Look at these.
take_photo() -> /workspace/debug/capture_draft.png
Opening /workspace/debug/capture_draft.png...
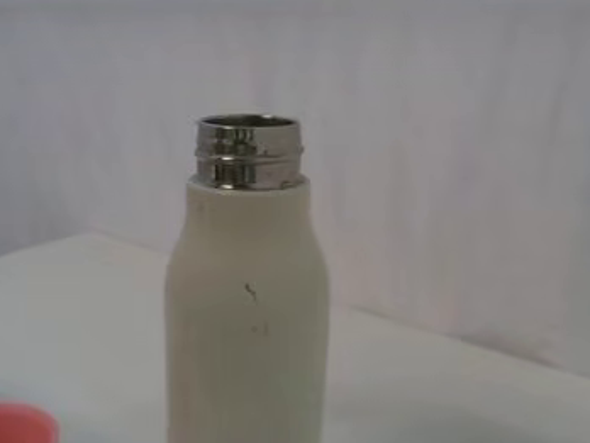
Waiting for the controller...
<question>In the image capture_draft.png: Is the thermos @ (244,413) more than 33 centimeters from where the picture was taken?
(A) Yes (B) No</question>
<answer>B</answer>
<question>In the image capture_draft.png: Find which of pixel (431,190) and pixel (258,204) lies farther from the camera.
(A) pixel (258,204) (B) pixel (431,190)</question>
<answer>B</answer>
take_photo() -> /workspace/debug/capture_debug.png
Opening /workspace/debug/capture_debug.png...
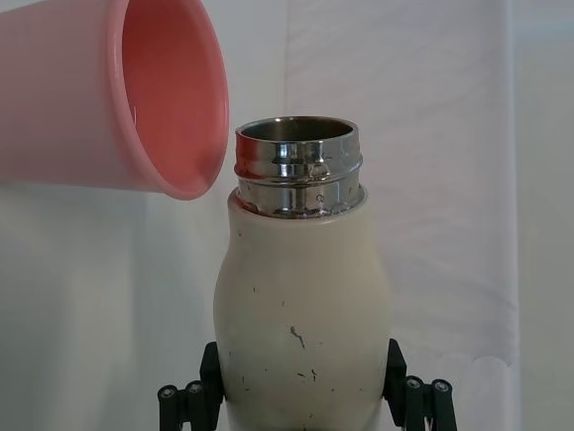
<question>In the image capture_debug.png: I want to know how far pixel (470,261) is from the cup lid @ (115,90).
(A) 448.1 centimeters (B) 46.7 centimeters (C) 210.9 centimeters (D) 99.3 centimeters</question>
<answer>B</answer>
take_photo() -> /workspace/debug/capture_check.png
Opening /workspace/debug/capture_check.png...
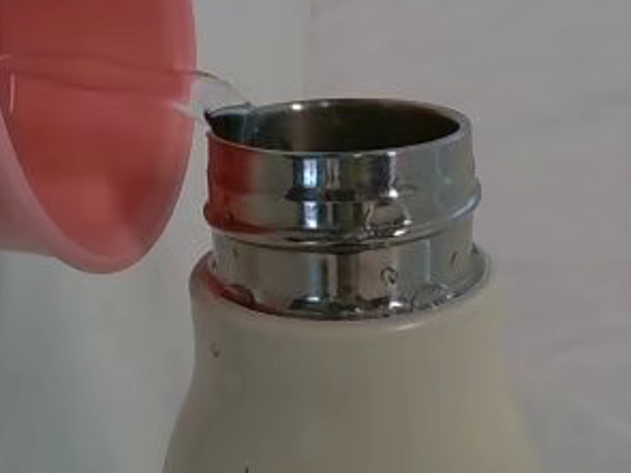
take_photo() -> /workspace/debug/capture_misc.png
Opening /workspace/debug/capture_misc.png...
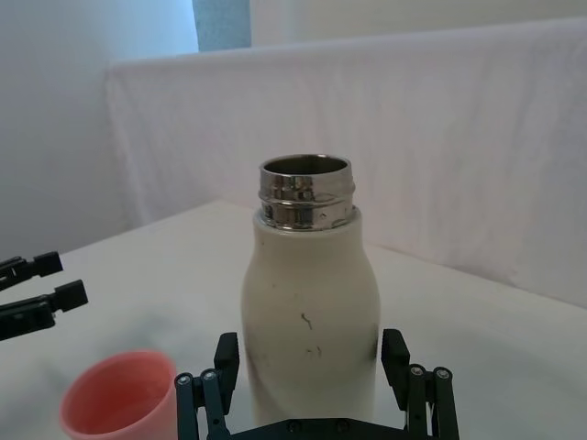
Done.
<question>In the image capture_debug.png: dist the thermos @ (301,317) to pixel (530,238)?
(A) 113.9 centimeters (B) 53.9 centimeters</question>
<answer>B</answer>
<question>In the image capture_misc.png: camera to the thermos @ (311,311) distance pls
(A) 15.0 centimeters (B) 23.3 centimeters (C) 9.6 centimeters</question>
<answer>A</answer>
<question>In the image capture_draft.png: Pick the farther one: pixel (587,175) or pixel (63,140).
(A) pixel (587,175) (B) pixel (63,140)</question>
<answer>B</answer>
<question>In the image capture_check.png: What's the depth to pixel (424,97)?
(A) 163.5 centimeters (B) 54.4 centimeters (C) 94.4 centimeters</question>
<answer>B</answer>
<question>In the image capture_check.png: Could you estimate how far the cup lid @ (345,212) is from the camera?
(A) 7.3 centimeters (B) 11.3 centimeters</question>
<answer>B</answer>
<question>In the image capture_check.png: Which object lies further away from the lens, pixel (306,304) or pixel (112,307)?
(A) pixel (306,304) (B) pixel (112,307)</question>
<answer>B</answer>
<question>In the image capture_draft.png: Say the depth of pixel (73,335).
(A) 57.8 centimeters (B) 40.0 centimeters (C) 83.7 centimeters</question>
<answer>A</answer>
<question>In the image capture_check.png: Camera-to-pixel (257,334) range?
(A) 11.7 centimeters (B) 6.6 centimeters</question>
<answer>A</answer>
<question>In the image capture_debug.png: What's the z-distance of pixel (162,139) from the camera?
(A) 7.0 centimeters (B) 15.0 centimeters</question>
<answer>B</answer>
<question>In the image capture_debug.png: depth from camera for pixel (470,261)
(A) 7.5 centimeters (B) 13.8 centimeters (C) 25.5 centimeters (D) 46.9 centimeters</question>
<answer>D</answer>
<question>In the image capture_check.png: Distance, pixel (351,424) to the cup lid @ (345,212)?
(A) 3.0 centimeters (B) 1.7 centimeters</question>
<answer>A</answer>
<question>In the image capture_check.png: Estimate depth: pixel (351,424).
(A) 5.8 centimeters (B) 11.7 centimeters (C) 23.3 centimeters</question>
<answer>B</answer>
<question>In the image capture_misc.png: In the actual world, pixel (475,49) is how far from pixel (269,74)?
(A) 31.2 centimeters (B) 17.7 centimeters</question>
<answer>A</answer>
